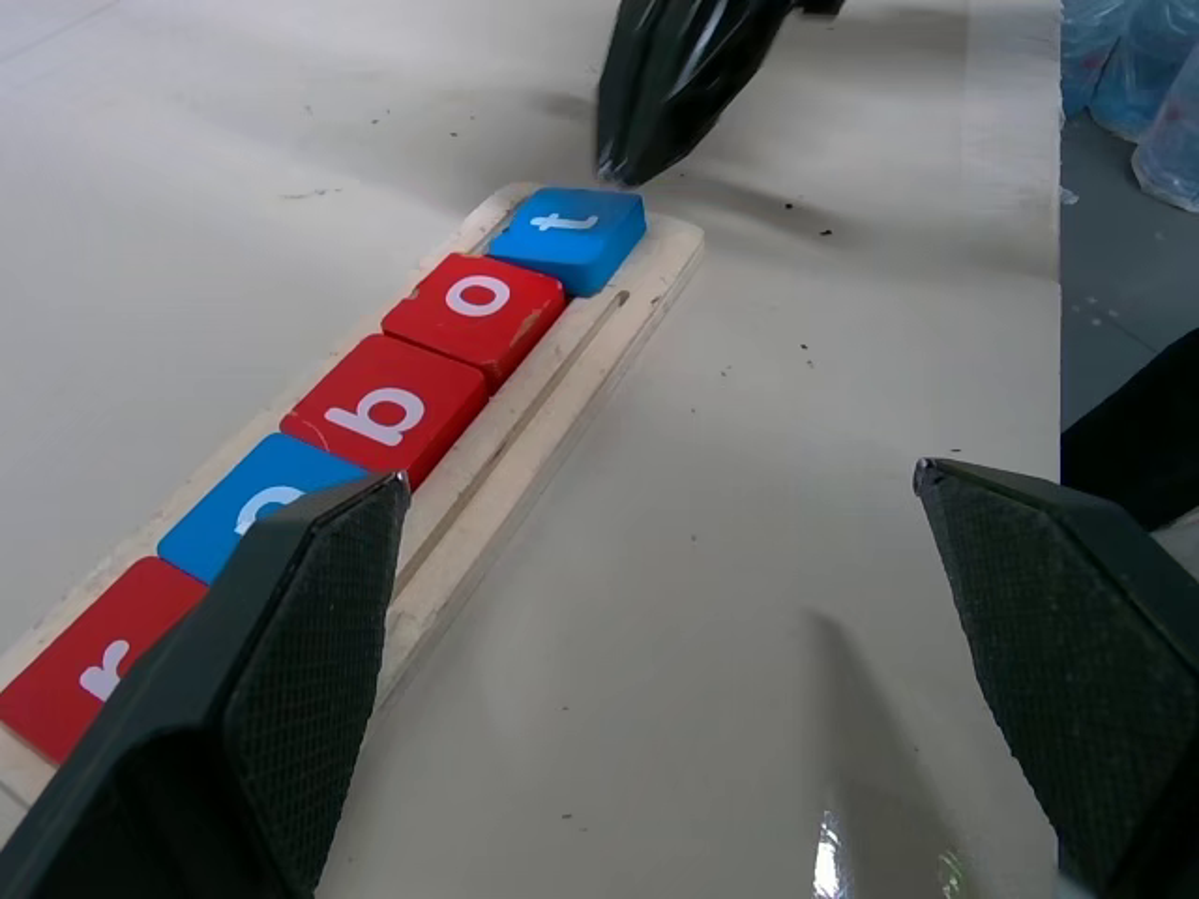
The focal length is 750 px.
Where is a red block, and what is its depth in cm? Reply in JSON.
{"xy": [51, 703], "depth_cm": 10.8}
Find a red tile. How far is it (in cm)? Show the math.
Location: (394, 407)
Opposite edges: (323, 379), (460, 434)
Apparent size = √((460 − 323)² + (434 − 379)²) = 148 px
Real size ≈ 3.0 cm
Distance from the camera = focal length × real size / apparent size = 750 × 3.0 / 148 = 15.2 cm
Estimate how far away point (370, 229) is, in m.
0.200
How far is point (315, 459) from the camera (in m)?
0.134
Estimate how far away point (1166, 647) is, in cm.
6.0
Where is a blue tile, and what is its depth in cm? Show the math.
Location: (281, 469)
Opposite edges: (167, 560), (322, 452)
Apparent size = √((322 − 167)² + (560 − 452)²) = 189 px
Real size ≈ 3.1 cm
Distance from the camera = focal length × real size / apparent size = 750 × 3.1 / 189 = 12.3 cm
